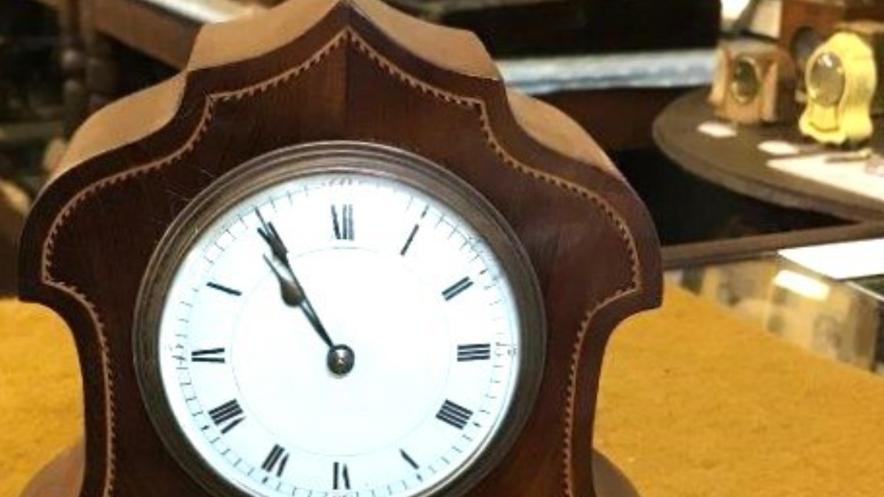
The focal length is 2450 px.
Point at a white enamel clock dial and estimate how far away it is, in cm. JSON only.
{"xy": [338, 334], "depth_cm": 66.2}
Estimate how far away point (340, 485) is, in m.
0.68
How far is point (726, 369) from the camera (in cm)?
100.7
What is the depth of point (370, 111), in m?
0.65
